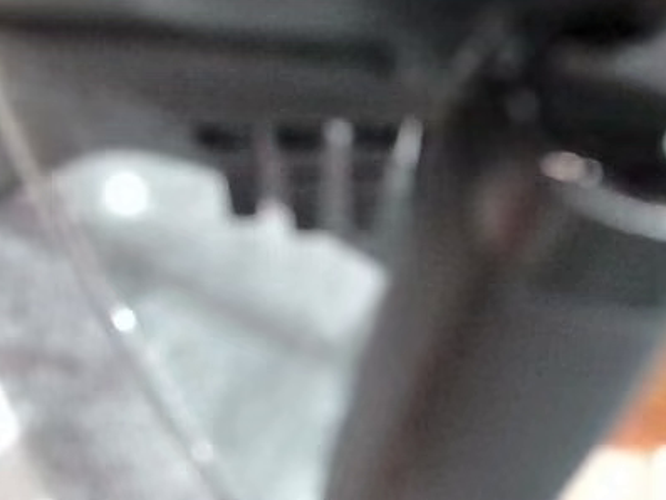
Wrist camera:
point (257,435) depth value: 234 mm
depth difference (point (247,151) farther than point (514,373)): 54 mm
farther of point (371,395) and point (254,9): Point (371,395)
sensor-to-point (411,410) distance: 70 mm
